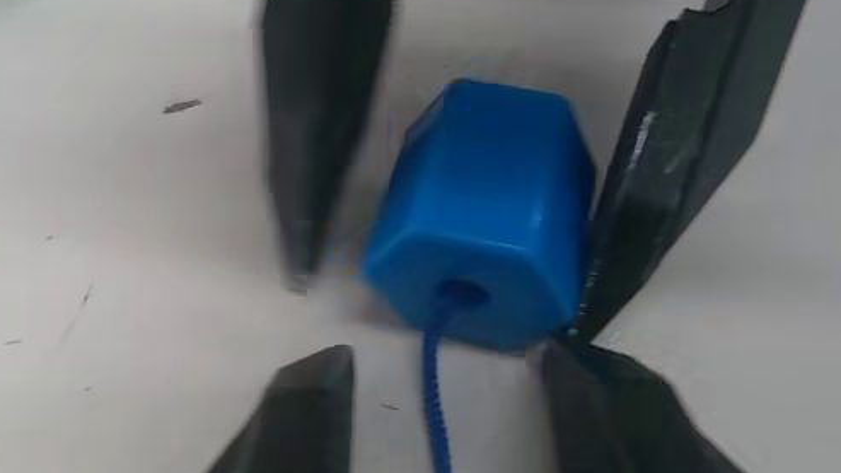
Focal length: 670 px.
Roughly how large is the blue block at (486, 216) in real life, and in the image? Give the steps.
True size ≈ 3.8 cm
Edge pixels: (456, 337), (518, 88)
Apparent size = √((518 - 456)² + (337 - 88)²) = 257 px
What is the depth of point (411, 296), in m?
0.099
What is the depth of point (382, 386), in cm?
10.2
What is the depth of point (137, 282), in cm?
11.3
